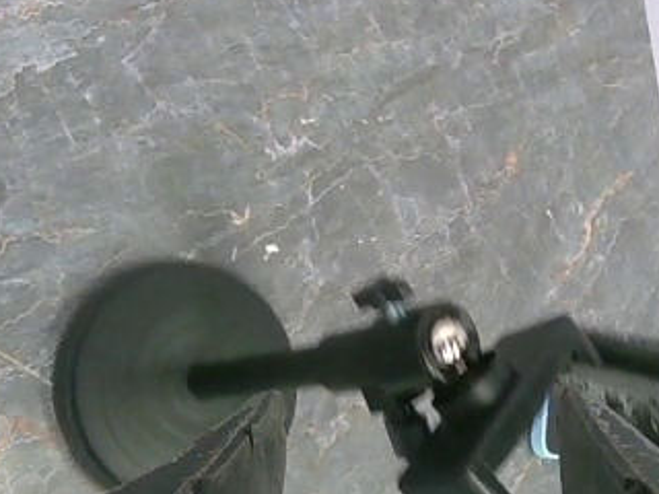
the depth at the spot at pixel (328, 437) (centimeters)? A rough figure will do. From the lens, the spot at pixel (328, 437) is about 44 centimeters away.
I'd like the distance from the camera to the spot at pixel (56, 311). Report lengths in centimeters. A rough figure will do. From the lens, the spot at pixel (56, 311) is about 35 centimeters away.
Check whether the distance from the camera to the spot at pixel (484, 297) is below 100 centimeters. yes
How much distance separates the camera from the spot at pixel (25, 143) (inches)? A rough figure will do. The range from the camera to the spot at pixel (25, 143) is 14 inches.
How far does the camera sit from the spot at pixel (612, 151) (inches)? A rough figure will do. Measured from the camera, the spot at pixel (612, 151) is 27 inches away.
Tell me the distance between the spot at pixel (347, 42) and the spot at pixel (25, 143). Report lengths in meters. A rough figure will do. The 3D distance between the spot at pixel (347, 42) and the spot at pixel (25, 143) comes to 0.20 meters.
